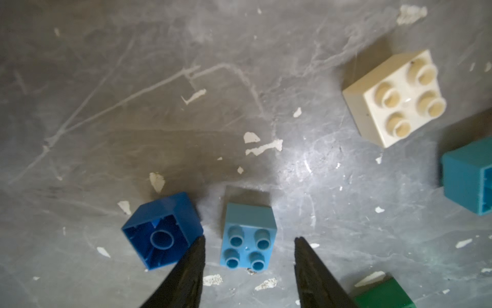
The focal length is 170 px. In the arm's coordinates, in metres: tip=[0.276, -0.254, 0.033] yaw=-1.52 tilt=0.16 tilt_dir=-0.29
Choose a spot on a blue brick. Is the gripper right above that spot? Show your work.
Blue brick: pixel (163, 228)
Where the gripper would land: (246, 237)
Offset right in the picture ≈ -0.047 m
Offset up in the picture ≈ 0.008 m
Picture right, in the arm's axes = (cos(yaw), sin(yaw)) = (cos(-1.52), sin(-1.52)) = (0.051, -0.999)
Picture up, in the arm's axes = (-sin(yaw), cos(yaw)) = (0.999, 0.051)
Move = offset right × picture right + offset up × picture up = -0.047 × (0.051, -0.999) + 0.008 × (0.999, 0.051) = (0.006, 0.047) m
Target = tip + move = (0.276, -0.254) + (0.006, 0.047) = (0.282, -0.207) m
Length of the move = √(0.006² + 0.047²) = 0.047 m
Lined up (within 0.02 m)? 0.047 ≥ 0.02, so no
